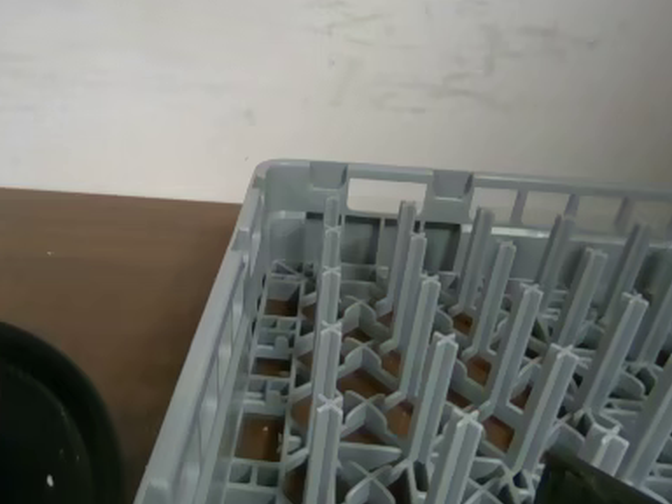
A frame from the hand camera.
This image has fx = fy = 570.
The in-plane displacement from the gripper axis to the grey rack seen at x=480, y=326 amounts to 15 cm right and 12 cm down.
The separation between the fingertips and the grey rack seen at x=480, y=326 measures 32 cm.
